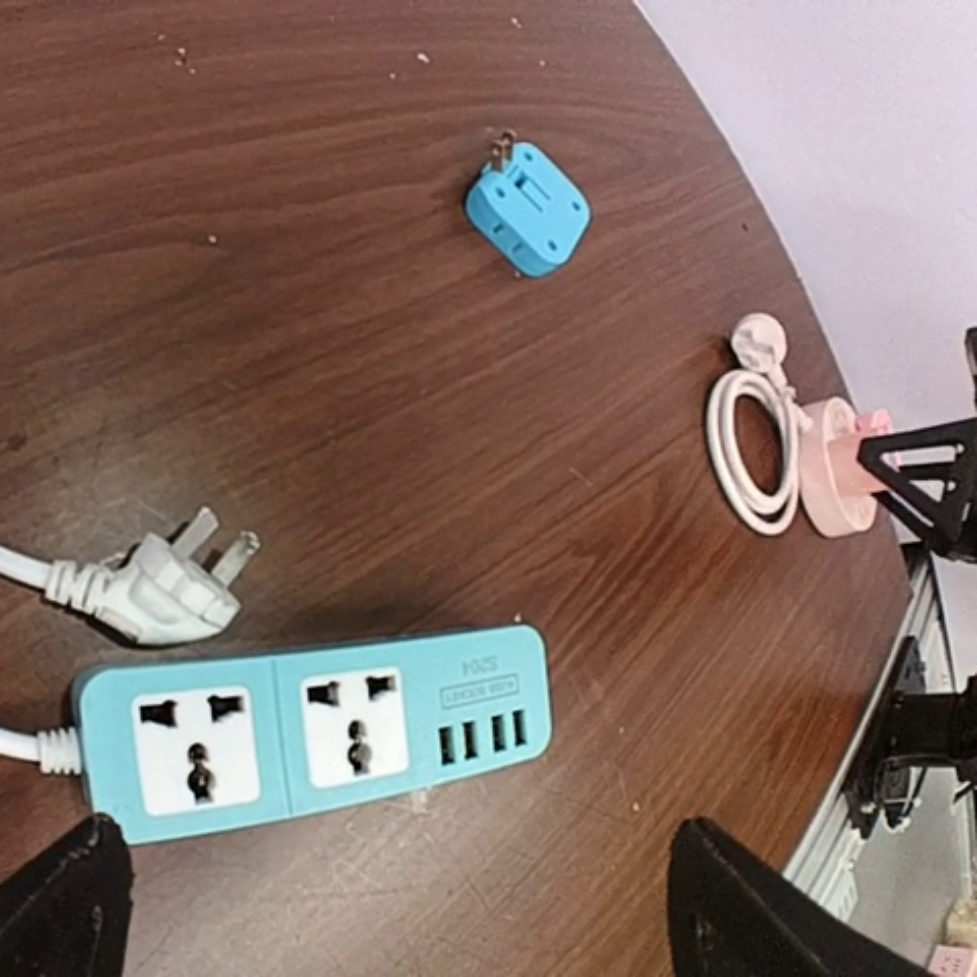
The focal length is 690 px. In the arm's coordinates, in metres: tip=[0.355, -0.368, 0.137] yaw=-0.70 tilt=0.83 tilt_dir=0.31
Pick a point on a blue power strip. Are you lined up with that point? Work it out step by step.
Blue power strip: at (200, 748)
Spot straight below the gripper: (222, 775)
Gap right in the image ≈ -0.006 m
Gap up in the image ≈ 0.007 m
Image right, in the arm's axes = (cos(yaw), sin(yaw)) = (cos(-0.70), sin(-0.70)) = (0.765, -0.644)
Image up, in the arm's axes = (-sin(yaw), cos(yaw)) = (0.644, 0.765)
Move = gap right · image right + gap up · image up = -0.006 · (0.765, -0.644) + 0.007 · (0.644, 0.765) = (0.000, 0.009) m
New position = tip + move = (0.355, -0.368) + (0.000, 0.009) = (0.355, -0.359) m
Distance to move = √(0.000² + 0.009²) = 0.009 m
Lined up (within 0.02 m)? 0.009 < 0.02, so yes
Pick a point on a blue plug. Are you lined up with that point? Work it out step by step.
Blue plug: at (522, 204)
Spot straight below the gripper: (222, 775)
Gap right in the image ≈ 0.127 m
Gap up in the image ≈ 0.245 m
Image right, in the arm's axes = (cos(yaw), sin(yaw)) = (cos(-0.70), sin(-0.70)) = (0.765, -0.644)
Image up, in the arm's axes = (-sin(yaw), cos(yaw)) = (0.644, 0.765)
Move = gap right · image right + gap up · image up = 0.127 · (0.765, -0.644) + 0.245 · (0.644, 0.765) = (0.255, 0.106) m
New position = tip + move = (0.355, -0.368) + (0.255, 0.106) = (0.610, -0.262) m
Distance to move = √(0.255² + 0.106²) = 0.276 m
Lined up (within 0.02 m)? 0.276 ≥ 0.02, so no
